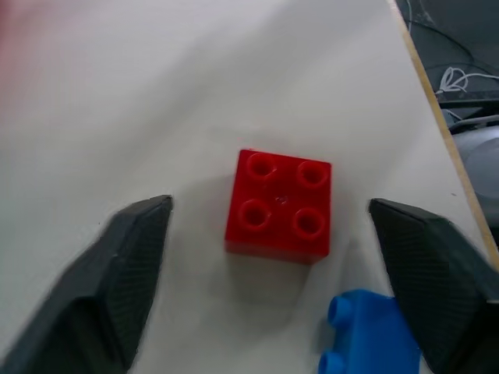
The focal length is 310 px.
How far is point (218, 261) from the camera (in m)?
0.105
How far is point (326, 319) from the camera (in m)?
0.100
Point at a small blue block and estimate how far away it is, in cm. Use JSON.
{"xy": [366, 330], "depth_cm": 8.5}
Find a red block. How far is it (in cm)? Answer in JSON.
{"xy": [279, 204], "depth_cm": 9.4}
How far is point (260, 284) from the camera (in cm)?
10.4
